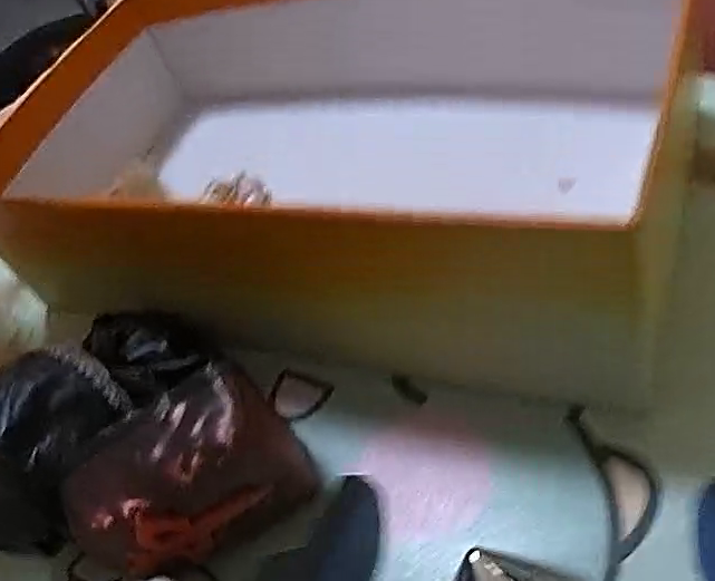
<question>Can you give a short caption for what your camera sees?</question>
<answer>Open orange box beside dark, shiny bags</answer>
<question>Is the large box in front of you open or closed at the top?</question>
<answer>The box is open at the top.</answer>
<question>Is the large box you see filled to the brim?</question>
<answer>No, it is mostly empty, with only a few small things inside.</answer>
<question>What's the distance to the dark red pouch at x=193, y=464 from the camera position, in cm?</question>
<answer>14.9 centimeters.</answer>
